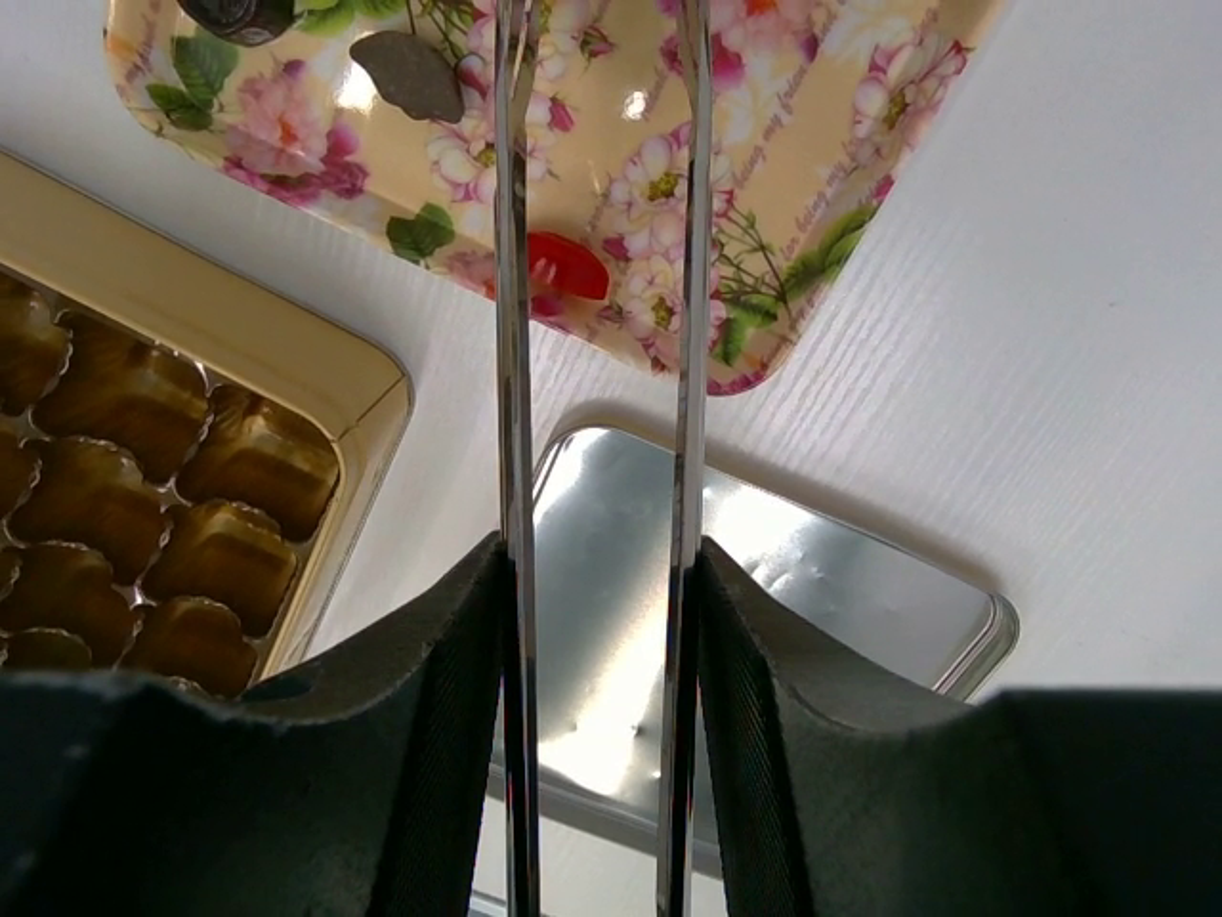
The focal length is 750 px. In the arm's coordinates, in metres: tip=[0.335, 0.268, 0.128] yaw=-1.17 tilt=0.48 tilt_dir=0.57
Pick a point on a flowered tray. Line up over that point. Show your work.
Flowered tray: at (829, 85)
Going straight down, the gripper lands at: (633, 384)
Offset right in the picture ≈ 0.053 m
Offset up in the picture ≈ 0.091 m
Picture right, in the arm's axes = (cos(yaw), sin(yaw)) = (cos(-1.17), sin(-1.17)) = (0.390, -0.921)
Picture up, in the arm's axes = (-sin(yaw), cos(yaw)) = (0.921, 0.390)
Move = offset right · picture right + offset up · picture up = 0.053 · (0.390, -0.921) + 0.091 · (0.921, 0.390) = (0.104, -0.013) m
Goal = tip + move = (0.335, 0.268) + (0.104, -0.013) = (0.439, 0.255) m
Distance to move = √(0.104² + (-0.013)²) = 0.105 m
Lined up to begin with (within 0.02 m)? 0.105 ≥ 0.02, so no
